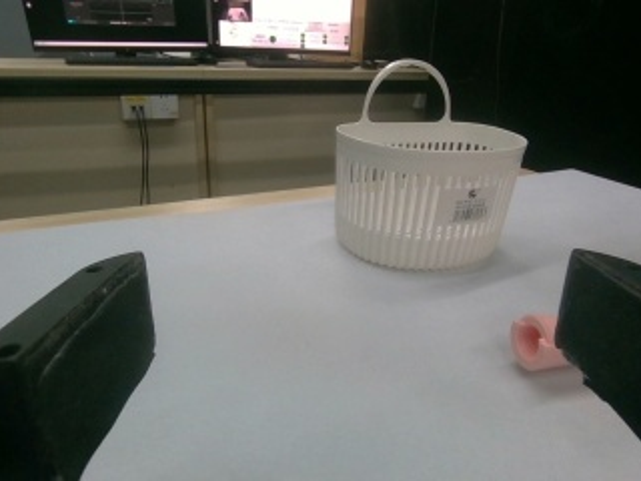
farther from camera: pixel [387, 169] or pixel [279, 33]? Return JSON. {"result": "pixel [279, 33]"}
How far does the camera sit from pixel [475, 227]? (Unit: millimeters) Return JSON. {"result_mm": 341}
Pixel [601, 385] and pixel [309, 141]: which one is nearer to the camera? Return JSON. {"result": "pixel [601, 385]"}
